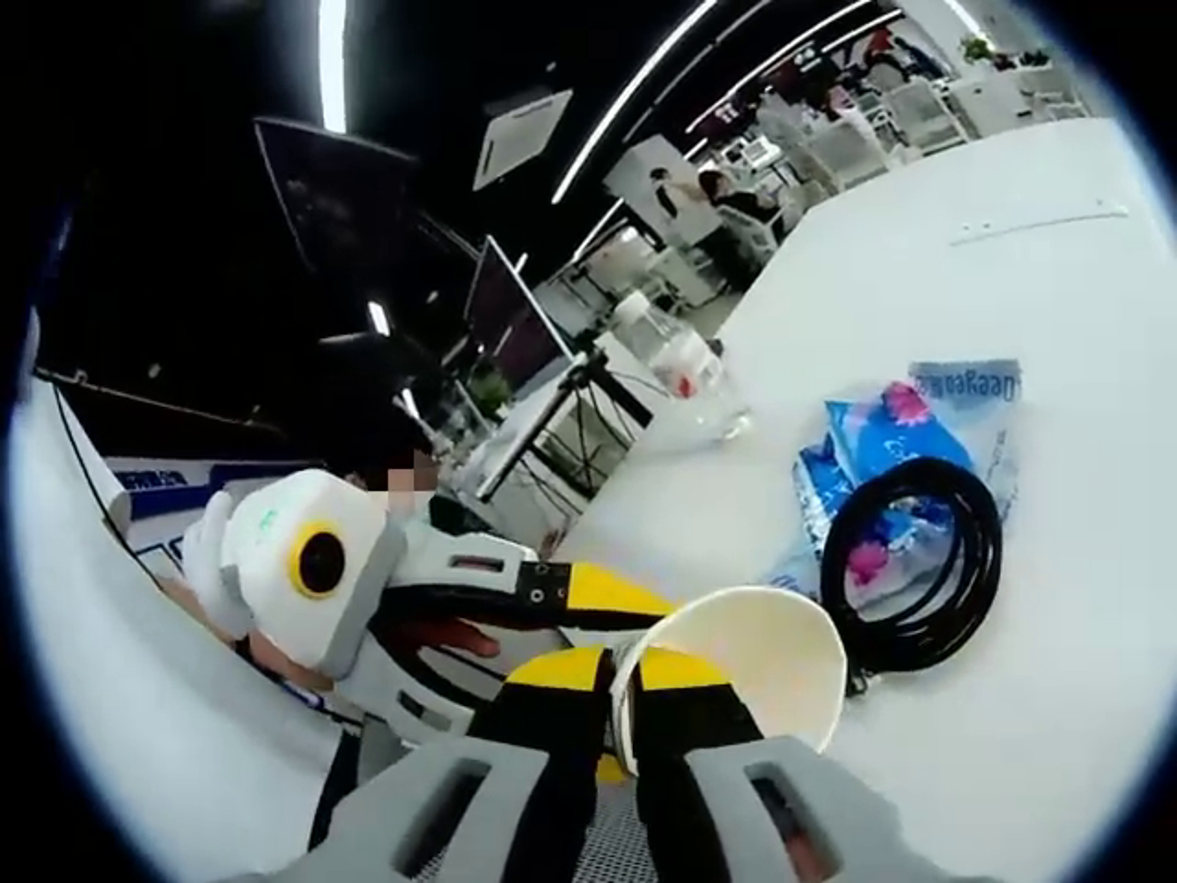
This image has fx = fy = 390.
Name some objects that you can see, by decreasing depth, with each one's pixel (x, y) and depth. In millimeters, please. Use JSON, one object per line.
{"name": "white office chair", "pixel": [756, 238], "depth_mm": 2443}
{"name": "black computer monitor", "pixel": [504, 317], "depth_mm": 631}
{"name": "clear plastic bottle", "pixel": [690, 370], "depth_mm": 355}

